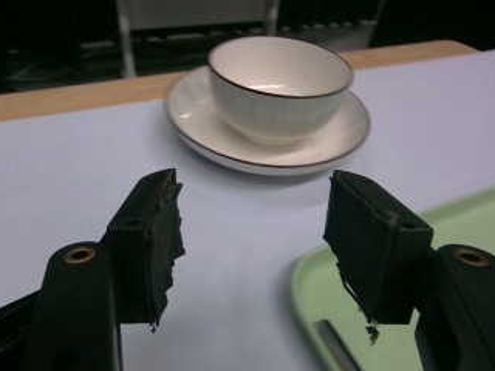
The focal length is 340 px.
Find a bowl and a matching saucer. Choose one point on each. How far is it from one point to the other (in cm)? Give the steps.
Bowl: at (280, 81), depth ≈ 31.7 cm
Matching saucer: at (192, 115), depth ≈ 31.8 cm
Gap in the image plane ≈ 8.9 cm
Depth gap = 31.8 - 31.7 = 0.1 cm
Distance = sqrt(gap in the image plane^2 + depth gap^2) = sqrt(8.9^2 + 0.1^2) = 8.9 cm
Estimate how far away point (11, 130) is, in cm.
30.8
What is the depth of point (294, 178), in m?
0.279
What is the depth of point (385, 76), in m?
0.435
